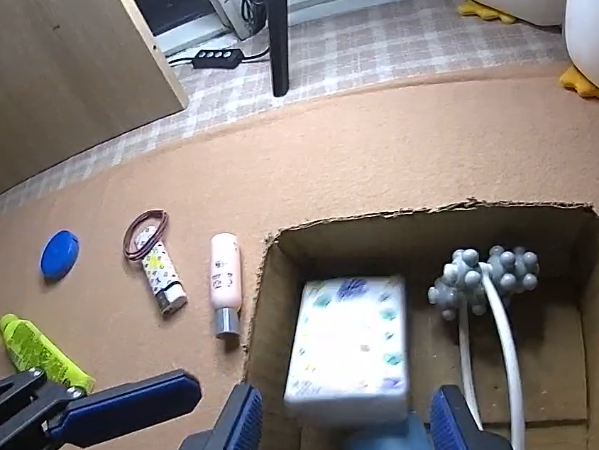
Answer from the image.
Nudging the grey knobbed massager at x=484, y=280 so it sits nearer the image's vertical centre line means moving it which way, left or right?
left
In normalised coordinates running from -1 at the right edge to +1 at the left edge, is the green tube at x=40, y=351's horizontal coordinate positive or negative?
positive
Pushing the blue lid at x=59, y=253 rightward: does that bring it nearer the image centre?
yes
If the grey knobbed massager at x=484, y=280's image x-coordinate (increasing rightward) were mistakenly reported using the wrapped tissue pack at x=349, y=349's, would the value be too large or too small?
too small
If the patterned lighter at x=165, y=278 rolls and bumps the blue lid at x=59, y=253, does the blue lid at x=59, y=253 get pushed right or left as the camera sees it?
left
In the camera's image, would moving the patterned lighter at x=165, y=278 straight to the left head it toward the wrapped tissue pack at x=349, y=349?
no
